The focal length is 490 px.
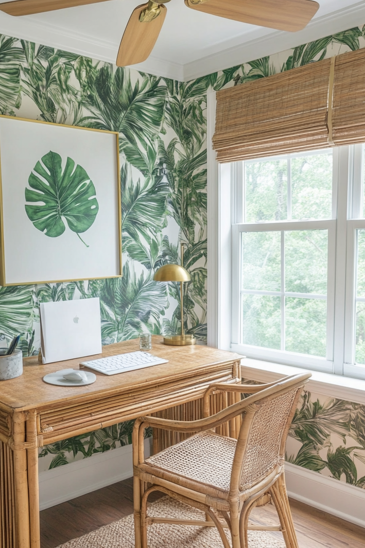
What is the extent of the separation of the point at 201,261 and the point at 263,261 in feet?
1.41

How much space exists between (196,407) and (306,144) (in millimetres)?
1511

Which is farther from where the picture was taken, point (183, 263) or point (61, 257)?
point (183, 263)

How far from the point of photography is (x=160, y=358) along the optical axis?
242cm

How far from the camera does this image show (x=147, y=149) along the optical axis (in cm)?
298

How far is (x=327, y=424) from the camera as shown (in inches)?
97.0

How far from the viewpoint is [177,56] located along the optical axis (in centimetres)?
295

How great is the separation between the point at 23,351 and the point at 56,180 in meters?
0.89

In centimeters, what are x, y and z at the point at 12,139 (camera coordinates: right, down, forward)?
(-82, -65, 236)

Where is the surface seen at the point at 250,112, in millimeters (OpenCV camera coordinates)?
(377, -898, 2739)

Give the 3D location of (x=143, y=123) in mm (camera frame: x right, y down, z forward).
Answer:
(-235, -904, 2955)

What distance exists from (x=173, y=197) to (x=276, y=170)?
70 centimetres

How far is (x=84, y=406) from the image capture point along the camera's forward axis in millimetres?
1904

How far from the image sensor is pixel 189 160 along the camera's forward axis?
3.16m

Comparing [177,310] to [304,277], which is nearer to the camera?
[304,277]

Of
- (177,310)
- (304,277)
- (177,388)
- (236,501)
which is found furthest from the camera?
(177,310)

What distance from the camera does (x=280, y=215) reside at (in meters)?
2.80

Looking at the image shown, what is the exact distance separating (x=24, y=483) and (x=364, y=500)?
5.18ft

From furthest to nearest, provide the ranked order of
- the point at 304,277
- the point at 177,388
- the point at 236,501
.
the point at 304,277 > the point at 177,388 > the point at 236,501

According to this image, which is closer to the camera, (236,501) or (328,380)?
(236,501)

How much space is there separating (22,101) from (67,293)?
38.9 inches

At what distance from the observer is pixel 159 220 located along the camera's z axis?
307 cm

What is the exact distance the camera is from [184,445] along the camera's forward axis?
6.90 ft
